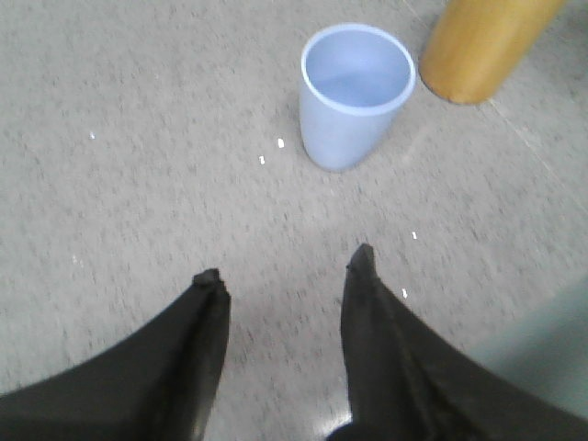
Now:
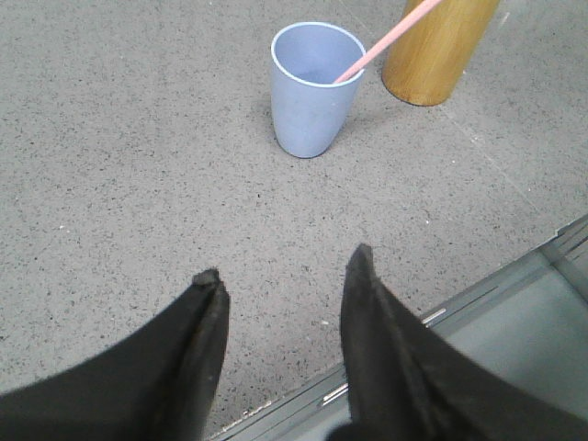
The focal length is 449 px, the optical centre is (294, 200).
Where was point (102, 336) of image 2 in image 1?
hidden
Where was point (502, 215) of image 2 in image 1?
[559, 235]
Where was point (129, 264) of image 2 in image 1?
[149, 303]
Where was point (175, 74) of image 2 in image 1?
[189, 71]
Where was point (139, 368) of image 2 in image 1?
on the gripper
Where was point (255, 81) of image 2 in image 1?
[279, 76]
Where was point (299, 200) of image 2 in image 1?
[330, 223]
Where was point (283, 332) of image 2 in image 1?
[317, 380]
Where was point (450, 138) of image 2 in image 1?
[501, 140]
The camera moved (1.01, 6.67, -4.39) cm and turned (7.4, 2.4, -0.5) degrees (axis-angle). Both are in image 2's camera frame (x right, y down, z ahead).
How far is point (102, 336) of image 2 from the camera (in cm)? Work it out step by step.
Same point in image 1: hidden, so can't triangulate
Depth ≈ 32.8 cm
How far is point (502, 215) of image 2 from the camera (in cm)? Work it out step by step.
Same point in image 1: (559, 235)
Lens distortion: small
Without the rotation = (559, 235) rotated by (-7.4, -2.4, 0.5) degrees = (538, 295)
Disparity in y = 295 - 215 = 80 px
Pixels from centre = 295 - 200 = 95 px
Depth = (focal length * move down - pixels from centre * move ahead) / disparity = (449 * 6.67 - 95 * (-4.39)) / 80 = (2994.83 - (-417.05)) / 80 = 3411.88 / 80 = 42.6 cm
